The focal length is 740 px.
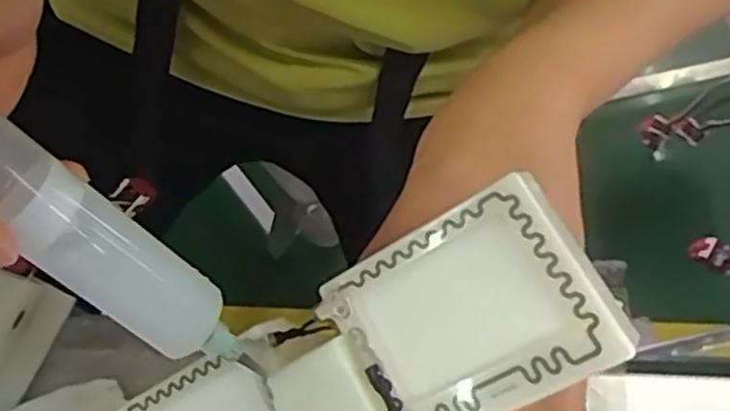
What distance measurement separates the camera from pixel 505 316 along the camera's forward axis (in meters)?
0.217

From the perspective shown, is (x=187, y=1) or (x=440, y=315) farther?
(x=187, y=1)

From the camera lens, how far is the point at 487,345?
21.9cm

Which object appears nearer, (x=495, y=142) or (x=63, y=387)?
(x=495, y=142)

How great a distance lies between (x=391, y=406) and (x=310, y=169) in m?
0.354

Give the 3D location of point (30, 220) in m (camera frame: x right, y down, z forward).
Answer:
(-0.081, 0.004, 0.171)

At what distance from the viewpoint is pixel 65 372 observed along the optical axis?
0.354m

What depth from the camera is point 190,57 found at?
412 millimetres

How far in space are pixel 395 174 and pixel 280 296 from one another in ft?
2.156

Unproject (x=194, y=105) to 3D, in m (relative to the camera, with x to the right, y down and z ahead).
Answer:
(-0.116, -0.068, 0.489)

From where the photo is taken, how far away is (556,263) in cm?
21.0

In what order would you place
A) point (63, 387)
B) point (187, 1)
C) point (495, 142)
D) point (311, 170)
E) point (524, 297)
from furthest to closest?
point (311, 170), point (187, 1), point (63, 387), point (495, 142), point (524, 297)

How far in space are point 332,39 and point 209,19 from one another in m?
0.069

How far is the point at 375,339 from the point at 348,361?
10 mm

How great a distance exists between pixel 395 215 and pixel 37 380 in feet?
0.662

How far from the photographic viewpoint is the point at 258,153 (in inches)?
21.39

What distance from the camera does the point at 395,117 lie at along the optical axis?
44.4 cm

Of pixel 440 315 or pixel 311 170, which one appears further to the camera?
pixel 311 170

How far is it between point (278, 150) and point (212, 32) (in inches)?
6.26

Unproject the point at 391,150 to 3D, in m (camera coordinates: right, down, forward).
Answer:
(0.014, -0.034, 0.455)

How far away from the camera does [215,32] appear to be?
40.2 cm

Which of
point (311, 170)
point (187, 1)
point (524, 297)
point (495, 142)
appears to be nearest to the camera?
point (524, 297)

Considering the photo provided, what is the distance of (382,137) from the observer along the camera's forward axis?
0.449m
